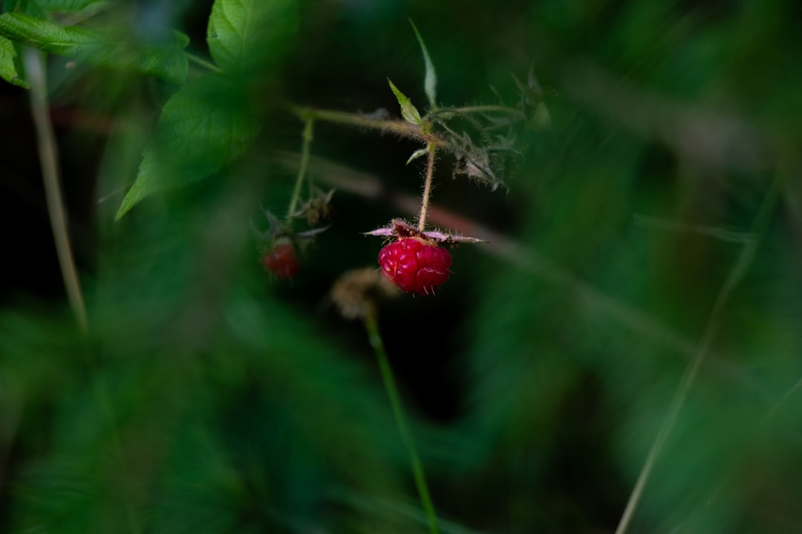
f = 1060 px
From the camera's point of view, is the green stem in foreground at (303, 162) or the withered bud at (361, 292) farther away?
the withered bud
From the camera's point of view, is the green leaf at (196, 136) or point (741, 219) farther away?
point (741, 219)
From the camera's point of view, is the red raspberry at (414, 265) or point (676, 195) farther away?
point (676, 195)
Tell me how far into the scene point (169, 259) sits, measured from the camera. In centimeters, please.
25.9 cm
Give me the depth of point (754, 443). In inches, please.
9.0 in
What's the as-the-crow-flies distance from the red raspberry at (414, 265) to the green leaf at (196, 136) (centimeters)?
4.8 cm
